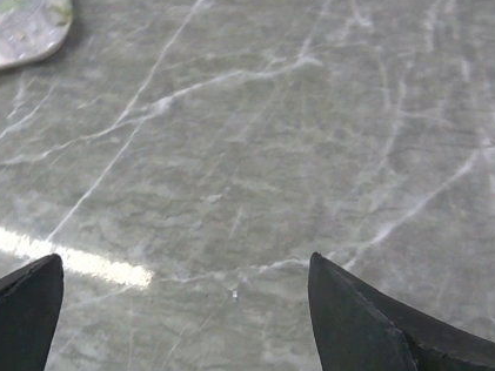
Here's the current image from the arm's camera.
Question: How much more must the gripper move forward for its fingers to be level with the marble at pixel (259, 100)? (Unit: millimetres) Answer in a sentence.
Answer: To be level with the marble at pixel (259, 100), the gripper must still advance 263 mm.

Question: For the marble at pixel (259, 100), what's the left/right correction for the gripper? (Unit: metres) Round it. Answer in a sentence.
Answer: The left-right offset of the marble at pixel (259, 100) with respect to the end effector is 0.06 m right.

